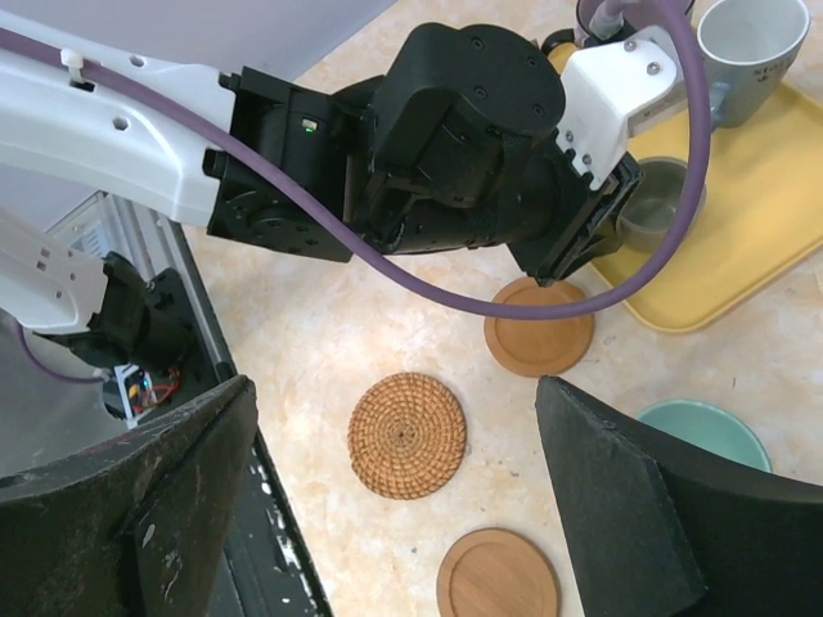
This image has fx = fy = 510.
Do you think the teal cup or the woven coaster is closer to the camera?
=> the teal cup
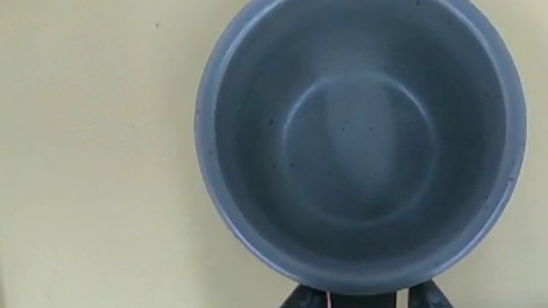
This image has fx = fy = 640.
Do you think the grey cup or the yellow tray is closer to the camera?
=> the grey cup
